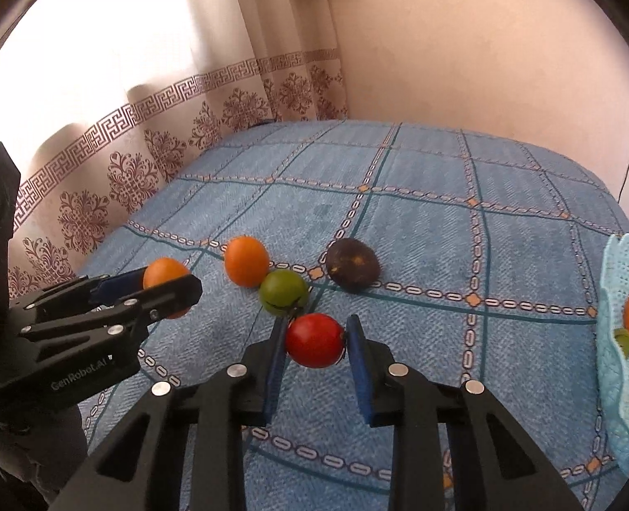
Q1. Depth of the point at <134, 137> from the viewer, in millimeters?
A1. 331 mm.

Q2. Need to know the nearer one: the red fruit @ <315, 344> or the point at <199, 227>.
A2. The red fruit @ <315, 344>.

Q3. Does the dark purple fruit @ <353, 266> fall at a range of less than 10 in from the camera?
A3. Yes.

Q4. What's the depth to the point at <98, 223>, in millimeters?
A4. 369 mm.

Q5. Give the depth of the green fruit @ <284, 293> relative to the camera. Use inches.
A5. 7 in.

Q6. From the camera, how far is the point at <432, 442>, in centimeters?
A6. 4 cm.

